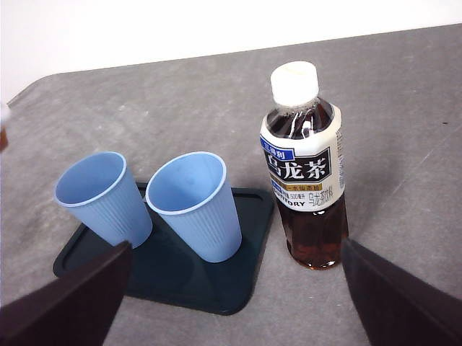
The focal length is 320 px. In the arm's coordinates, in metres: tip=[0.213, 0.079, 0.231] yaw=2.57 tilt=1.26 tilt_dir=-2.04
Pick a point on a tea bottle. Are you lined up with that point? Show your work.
Tea bottle: pixel (303, 174)
Spot straight below the gripper: below the picture
Error right in the picture ≈ 0.031 m
Error up in the picture ≈ 0.105 m
Picture right, in the arm's axes = (cos(yaw), sin(yaw)) = (cos(2.57), sin(2.57)) = (-0.841, 0.541)
Picture up, in the arm's axes = (-sin(yaw), cos(yaw)) = (-0.541, -0.841)
Move = error right × picture right + error up × picture up = 0.031 × (-0.841, 0.541) + 0.105 × (-0.541, -0.841) = (-0.083, -0.072) m
New position = tip + move = (0.213, 0.079) + (-0.083, -0.072) = (0.130, 0.007) m
Distance to move = √((-0.083)² + (-0.072)²) = 0.110 m
Lined up (within 0.02 m)? 0.110 ≥ 0.02, so no
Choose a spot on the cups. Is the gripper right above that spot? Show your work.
Cups: pixel (105, 198)
Spot straight below the gripper: below the picture
Error right in the picture ≈ -0.172 m
Error up in the picture ≈ 0.168 m
Picture right, in the arm's axes = (cos(yaw), sin(yaw)) = (cos(2.57), sin(2.57)) = (-0.841, 0.541)
Picture up, in the arm's axes = (-sin(yaw), cos(yaw)) = (-0.541, -0.841)
Move = error right × picture right + error up × picture up = -0.172 × (-0.841, 0.541) + 0.168 × (-0.541, -0.841) = (0.054, -0.234) m
New position = tip + move = (0.213, 0.079) + (0.054, -0.234) = (0.267, -0.155) m
Distance to move = √(0.054² + (-0.234)²) = 0.240 m
Lined up (within 0.02 m)? 0.240 ≥ 0.02, so no
